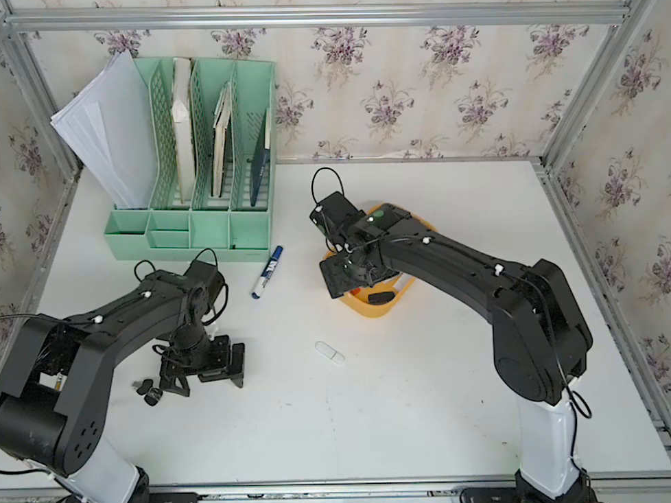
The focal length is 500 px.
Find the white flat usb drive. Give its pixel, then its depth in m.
(385, 353), 0.923 m
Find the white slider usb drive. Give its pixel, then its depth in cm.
(291, 406), 85.9 cm
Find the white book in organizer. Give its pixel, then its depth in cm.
(183, 106), 94.5 cm
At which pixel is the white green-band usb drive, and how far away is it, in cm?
(335, 337), 93.0 cm
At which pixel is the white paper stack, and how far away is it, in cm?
(110, 124), 97.1 cm
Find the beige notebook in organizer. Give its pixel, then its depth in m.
(224, 109), 1.030 m
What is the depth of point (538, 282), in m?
0.553
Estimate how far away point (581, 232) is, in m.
1.163
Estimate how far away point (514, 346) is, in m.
0.514
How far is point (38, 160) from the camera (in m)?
1.127
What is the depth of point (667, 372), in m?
0.916
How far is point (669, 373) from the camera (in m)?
0.909
